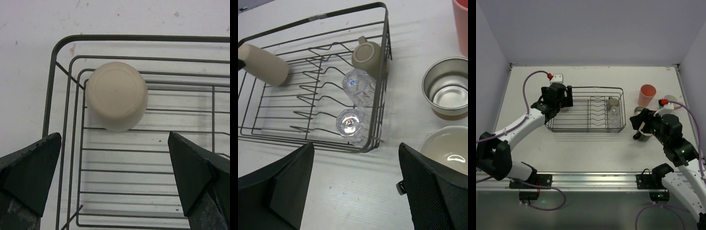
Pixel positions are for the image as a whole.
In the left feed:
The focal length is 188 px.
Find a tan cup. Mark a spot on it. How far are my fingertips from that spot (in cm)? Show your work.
Where the fingertips would meet: at (112, 147), depth ≈ 14.8 cm
Tan cup: at (116, 95), depth ≈ 16.5 cm
Ahead = object depth - fingertip depth = 16.5 - 14.8 = 1.7 cm
Right of the fingertips ≈ 0.2 cm
Down from the fingertips ≈ -4.2 cm
Distance = √(ahead² + right² + down²) = √(1.7² + 0.2² + (-4.2)²) = 4.5 cm
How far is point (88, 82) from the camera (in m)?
0.166
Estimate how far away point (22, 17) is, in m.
0.311
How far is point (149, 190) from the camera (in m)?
0.285
